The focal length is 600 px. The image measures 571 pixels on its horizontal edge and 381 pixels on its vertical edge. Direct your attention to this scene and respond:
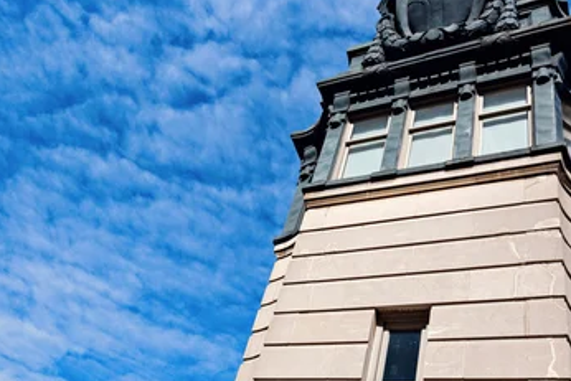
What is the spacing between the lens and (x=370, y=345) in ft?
25.8

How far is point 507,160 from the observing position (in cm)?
957

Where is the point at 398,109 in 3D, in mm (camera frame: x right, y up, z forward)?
(2074, 1474, 11580)

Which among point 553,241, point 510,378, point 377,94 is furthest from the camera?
point 377,94

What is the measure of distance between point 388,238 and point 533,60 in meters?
4.31

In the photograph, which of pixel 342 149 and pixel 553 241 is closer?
pixel 553 241

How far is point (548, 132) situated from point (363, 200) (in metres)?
2.90

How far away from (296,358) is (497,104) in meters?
5.89

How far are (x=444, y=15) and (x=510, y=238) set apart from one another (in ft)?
19.7

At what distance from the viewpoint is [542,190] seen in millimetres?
8878

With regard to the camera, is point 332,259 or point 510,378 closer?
point 510,378

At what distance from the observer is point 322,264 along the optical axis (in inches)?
368

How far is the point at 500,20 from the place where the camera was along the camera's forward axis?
11.9 m

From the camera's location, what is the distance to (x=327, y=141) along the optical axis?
1194 cm

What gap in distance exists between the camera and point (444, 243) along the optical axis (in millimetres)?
8723

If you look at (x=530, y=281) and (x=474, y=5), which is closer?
(x=530, y=281)

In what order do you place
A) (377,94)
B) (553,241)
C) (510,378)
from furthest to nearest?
(377,94)
(553,241)
(510,378)

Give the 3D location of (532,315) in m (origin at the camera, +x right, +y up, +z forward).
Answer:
(2.88, -1.49, 7.28)

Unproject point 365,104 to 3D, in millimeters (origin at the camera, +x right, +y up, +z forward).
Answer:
(1552, 1664, 12214)

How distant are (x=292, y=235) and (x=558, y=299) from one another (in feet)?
17.3

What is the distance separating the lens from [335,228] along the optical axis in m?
9.95

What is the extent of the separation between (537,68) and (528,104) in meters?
0.71

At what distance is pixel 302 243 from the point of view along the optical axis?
393 inches
